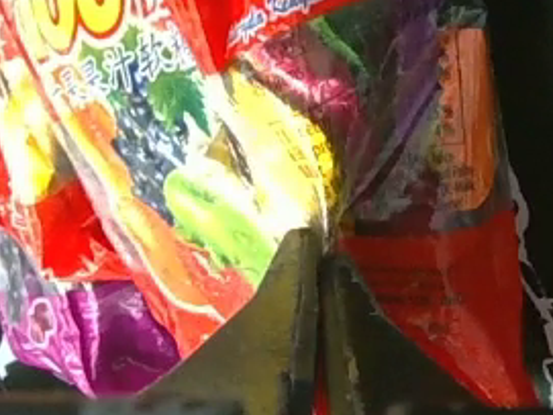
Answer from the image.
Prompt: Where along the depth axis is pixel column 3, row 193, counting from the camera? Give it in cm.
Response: The depth is 36 cm.

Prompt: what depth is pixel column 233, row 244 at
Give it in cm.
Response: It's roughly 16 cm from the lens.

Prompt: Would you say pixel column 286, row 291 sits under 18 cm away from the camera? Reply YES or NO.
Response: YES

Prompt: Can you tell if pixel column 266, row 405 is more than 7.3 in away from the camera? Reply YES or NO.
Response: NO

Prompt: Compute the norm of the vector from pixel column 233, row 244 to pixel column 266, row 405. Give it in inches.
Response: Around 3 in, point to point.

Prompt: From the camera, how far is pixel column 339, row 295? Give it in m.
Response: Close to 0.11 m.

